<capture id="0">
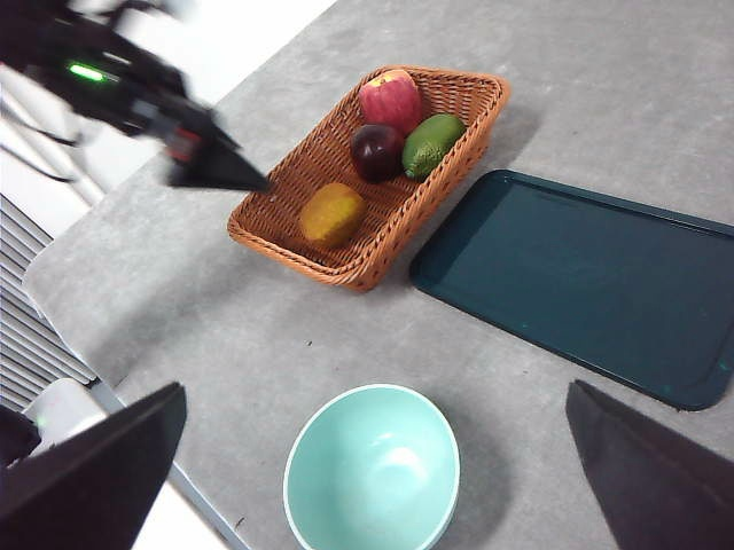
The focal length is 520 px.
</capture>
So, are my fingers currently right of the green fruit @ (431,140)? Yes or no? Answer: no
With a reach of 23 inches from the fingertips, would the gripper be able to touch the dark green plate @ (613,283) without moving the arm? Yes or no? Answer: yes
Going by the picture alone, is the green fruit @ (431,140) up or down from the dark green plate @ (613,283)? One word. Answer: up
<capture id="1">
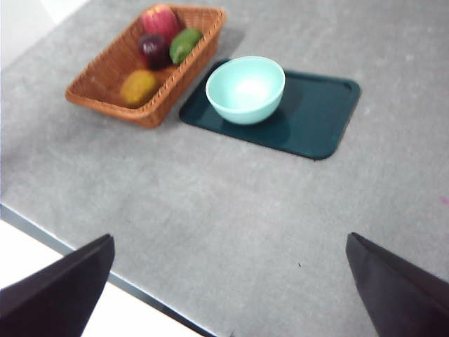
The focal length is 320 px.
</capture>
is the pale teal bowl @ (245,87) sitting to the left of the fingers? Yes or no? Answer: no
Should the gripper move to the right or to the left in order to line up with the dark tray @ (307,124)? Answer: right
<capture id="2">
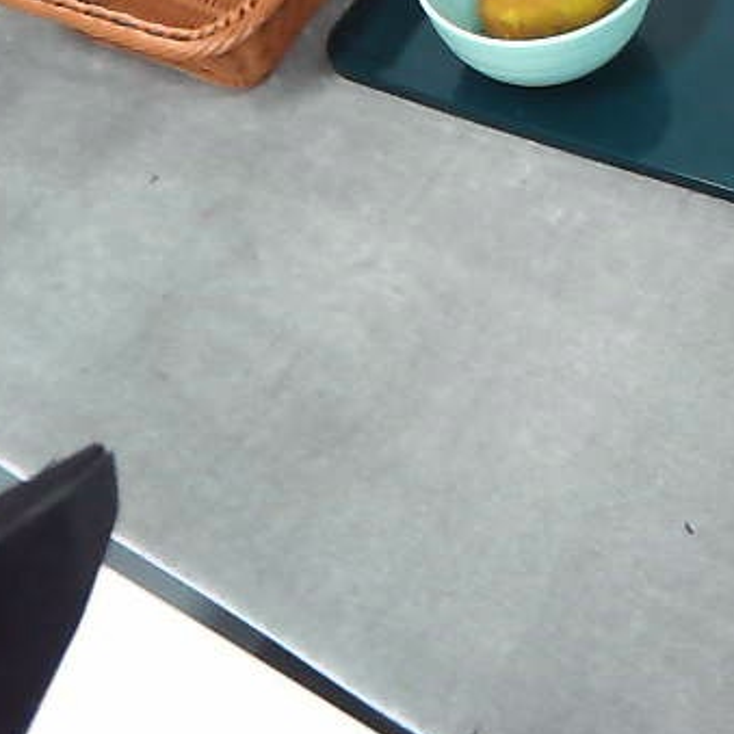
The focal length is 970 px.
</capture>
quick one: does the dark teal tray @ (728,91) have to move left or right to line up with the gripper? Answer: left
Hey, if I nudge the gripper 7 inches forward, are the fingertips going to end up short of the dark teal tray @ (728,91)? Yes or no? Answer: yes
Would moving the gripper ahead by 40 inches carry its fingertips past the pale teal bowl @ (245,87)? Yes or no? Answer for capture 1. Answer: yes
